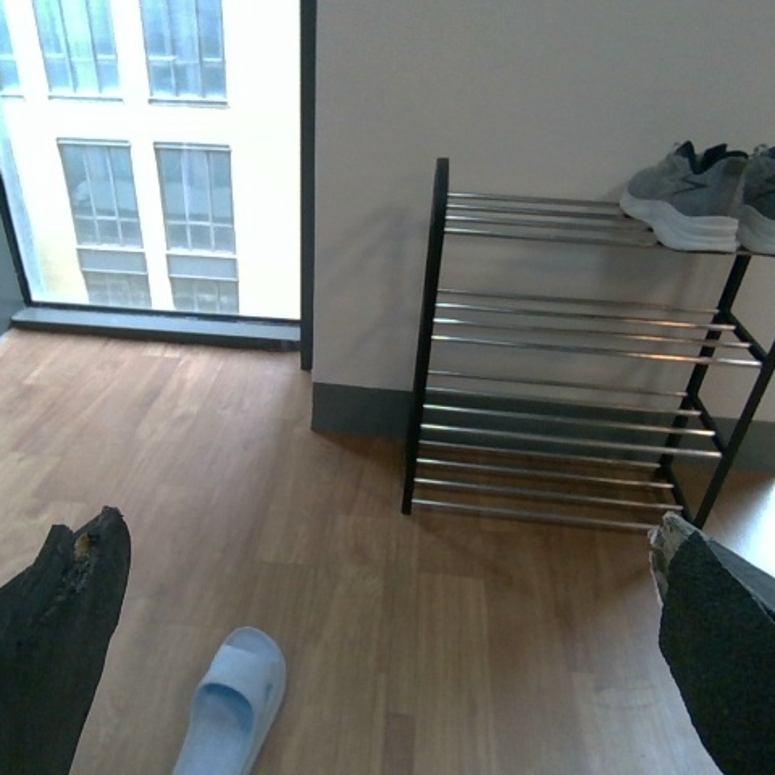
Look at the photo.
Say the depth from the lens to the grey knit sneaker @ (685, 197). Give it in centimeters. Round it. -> Roughly 73 cm.
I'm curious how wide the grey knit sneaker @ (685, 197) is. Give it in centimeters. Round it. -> 13 cm, roughly.
